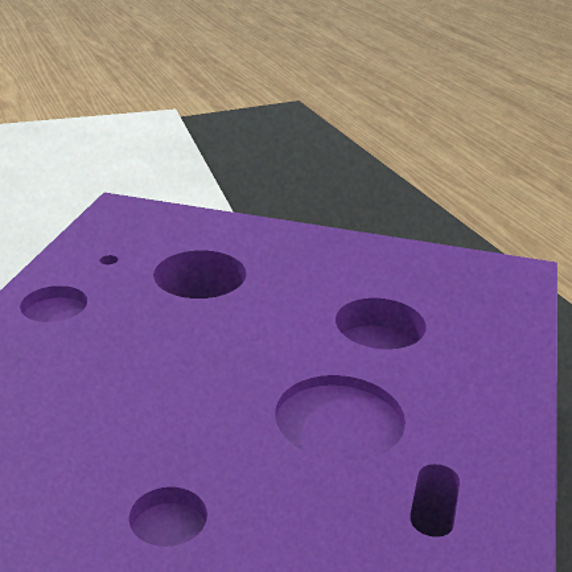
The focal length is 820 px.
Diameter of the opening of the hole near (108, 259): 0.3 inches
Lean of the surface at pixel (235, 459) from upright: 90 deg
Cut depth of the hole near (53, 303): 0.2 inches
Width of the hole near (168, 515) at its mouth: 0.7 inches
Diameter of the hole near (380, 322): 1.2 inches
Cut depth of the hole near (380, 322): 0.5 inches
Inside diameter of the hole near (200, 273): 1.3 inches
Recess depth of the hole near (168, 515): 0.2 inches
